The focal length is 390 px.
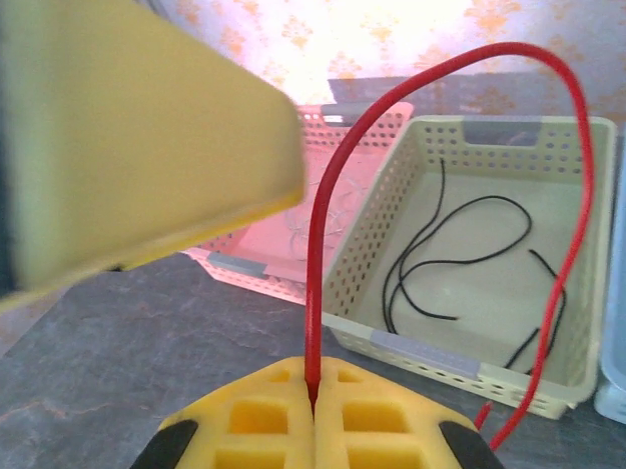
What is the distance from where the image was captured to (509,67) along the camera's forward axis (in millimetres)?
480

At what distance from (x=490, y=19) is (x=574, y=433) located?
43.5 cm

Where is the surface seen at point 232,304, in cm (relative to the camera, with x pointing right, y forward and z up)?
(-9.9, 48.4, -8.6)

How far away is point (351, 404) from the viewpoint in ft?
0.230

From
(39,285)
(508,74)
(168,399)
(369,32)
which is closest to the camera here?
(39,285)

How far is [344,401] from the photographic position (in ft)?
0.231

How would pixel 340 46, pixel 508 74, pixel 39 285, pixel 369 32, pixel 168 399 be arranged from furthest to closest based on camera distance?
pixel 340 46
pixel 369 32
pixel 508 74
pixel 168 399
pixel 39 285

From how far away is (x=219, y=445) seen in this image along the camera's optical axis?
0.058 m

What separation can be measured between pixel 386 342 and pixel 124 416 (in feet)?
1.030

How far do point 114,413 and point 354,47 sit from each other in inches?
22.34

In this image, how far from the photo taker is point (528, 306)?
360 millimetres

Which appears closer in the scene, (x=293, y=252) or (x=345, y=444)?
(x=345, y=444)

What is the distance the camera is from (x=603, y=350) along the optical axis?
24.5 cm

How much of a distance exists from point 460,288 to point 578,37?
1.012 feet

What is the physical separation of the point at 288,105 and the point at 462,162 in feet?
1.541

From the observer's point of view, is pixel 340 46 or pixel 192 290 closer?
pixel 192 290

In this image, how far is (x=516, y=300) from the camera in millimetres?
367

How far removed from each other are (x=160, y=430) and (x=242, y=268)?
344 mm

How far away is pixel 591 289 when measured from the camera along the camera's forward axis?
0.942 ft

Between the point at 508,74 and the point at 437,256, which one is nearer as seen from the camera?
the point at 437,256

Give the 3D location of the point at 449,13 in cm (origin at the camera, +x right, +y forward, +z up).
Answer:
(16.7, 47.1, 27.1)

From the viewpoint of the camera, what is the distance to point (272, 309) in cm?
46.0

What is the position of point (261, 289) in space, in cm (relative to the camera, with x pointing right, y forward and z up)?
(-6.0, 46.5, -6.5)
